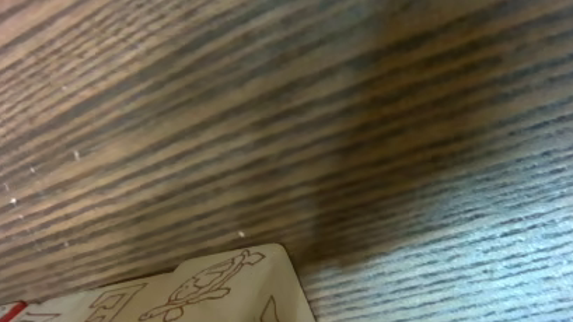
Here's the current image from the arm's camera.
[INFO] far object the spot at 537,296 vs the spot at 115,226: The spot at 115,226
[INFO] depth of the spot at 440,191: 9.5 centimeters
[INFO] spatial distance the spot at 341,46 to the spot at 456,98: 2.5 centimeters
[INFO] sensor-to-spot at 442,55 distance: 8.5 centimeters
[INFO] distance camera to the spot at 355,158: 9.7 centimeters
